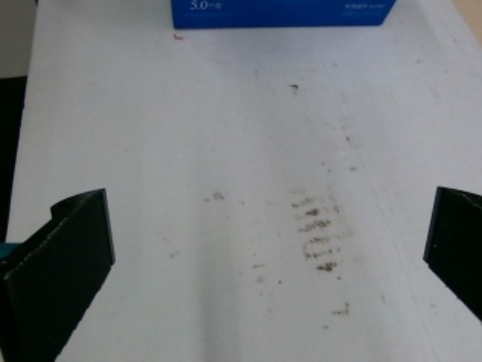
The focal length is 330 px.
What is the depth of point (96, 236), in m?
0.090
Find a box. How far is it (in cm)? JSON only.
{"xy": [199, 12], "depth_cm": 34.1}
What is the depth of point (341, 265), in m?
0.260
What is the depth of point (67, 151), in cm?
28.3
